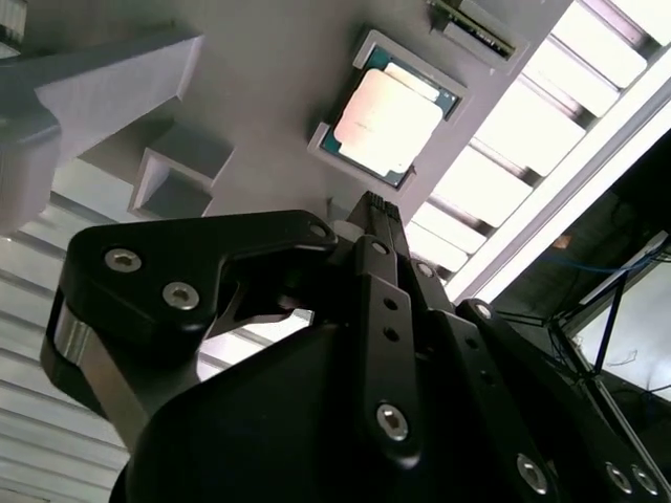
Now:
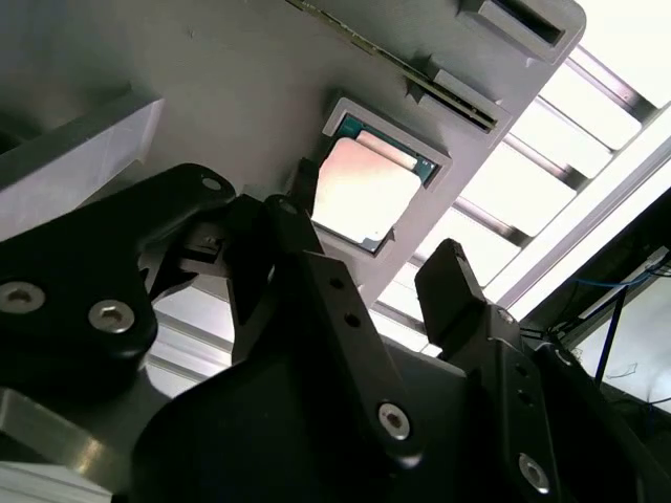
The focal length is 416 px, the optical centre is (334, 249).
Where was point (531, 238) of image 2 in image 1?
[542, 178]
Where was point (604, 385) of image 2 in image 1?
[604, 373]
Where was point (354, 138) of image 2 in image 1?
[382, 70]
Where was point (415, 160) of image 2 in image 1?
[438, 93]
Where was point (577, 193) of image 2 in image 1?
[586, 132]
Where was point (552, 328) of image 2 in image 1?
[553, 316]
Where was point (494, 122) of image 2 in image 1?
[513, 48]
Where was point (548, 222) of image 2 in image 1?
[559, 162]
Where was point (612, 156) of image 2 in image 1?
[619, 95]
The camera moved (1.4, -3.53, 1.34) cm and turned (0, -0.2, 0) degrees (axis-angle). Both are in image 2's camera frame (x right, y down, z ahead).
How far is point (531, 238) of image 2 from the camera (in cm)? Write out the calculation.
Match in image 1: (542, 178)
Lens distortion: small
Corrected for the turn = (542, 178) rotated by (0, 0.2, 0) degrees = (544, 178)
Shift in y = 178 − 238 = -60 px
Pixels from centre = 178 − 249 = -71 px
Depth = (focal length × move down − pixels from centre × move ahead) / shift = (416 × (-3.53) − (-71) × 1.34) / (-60) = (-1468.48 − (-95.14)) / (-60) = -1373.34 / (-60) = 22.9 cm
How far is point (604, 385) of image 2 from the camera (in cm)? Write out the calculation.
Match in image 1: (604, 373)
Lens distortion: small
Corrected for the turn = (604, 373) rotated by (0, 0.2, 0) degrees = (606, 373)
Shift in y = 373 − 385 = -12 px
Pixels from centre = 373 − 249 = 124 px
Depth = (focal length × move down − pixels from centre × move ahead) / shift = (416 × (-3.53) − 124 × 1.34) / (-12) = (-1468.48 − 166.16) / (-12) = -1634.64 / (-12) = 136.2 cm
